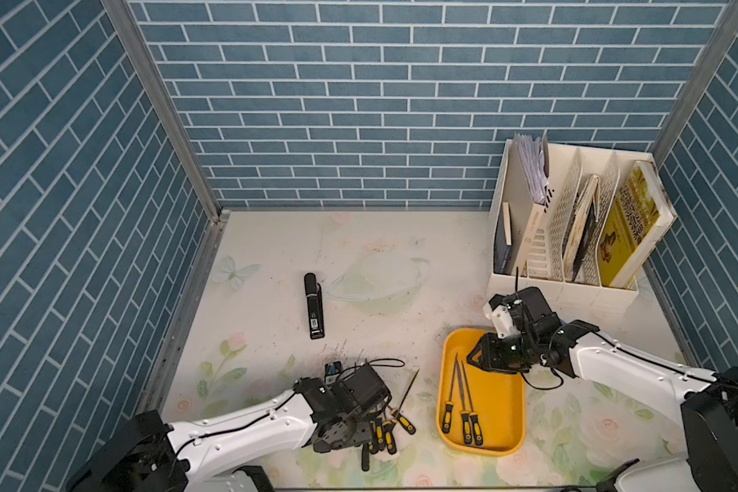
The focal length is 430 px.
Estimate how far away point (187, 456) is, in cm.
44.5
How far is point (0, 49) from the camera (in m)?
0.61
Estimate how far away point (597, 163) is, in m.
1.01
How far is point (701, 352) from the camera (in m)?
0.99
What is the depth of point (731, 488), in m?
0.44
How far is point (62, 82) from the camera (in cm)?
72.0
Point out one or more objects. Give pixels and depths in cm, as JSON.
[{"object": "old black cover book", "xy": [577, 248], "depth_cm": 103.5}, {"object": "yellow cover book", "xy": [643, 217], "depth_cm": 90.1}, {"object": "purple striped papers", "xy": [533, 150], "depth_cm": 93.6}]
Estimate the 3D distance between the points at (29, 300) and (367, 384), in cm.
52.1
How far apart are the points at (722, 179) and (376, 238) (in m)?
0.80
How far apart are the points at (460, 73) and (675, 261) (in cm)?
69.6
